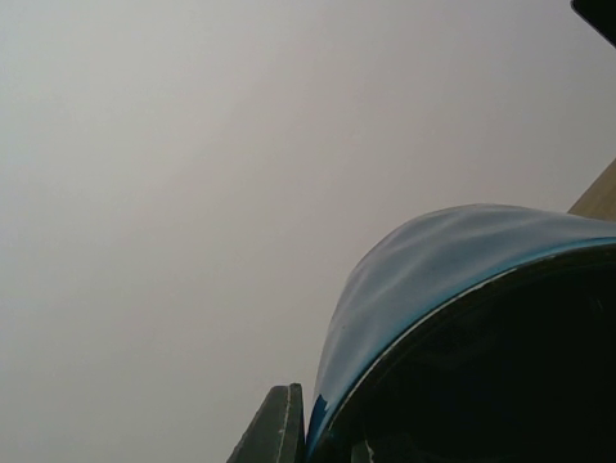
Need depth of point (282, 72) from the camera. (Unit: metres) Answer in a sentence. In camera coordinates, point (282, 72) has a depth of 0.61 metres.
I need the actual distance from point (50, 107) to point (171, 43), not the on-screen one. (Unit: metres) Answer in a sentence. From point (50, 107) to point (171, 43) it is 0.16 metres.
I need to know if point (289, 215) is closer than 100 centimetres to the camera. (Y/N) Y
